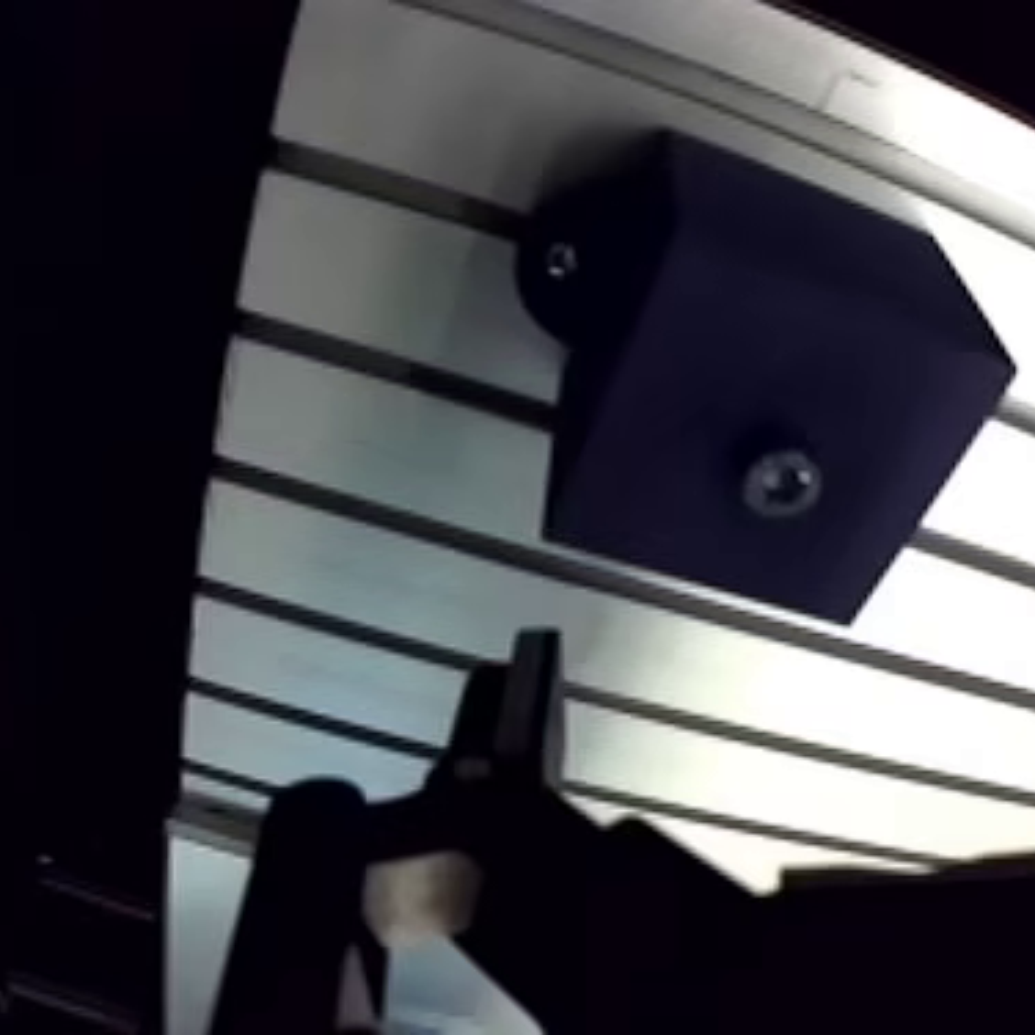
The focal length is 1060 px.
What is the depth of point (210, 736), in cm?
36.9
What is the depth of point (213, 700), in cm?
35.8
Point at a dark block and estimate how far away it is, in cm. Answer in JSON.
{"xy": [785, 364], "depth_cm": 19.7}
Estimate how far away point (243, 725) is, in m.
0.365
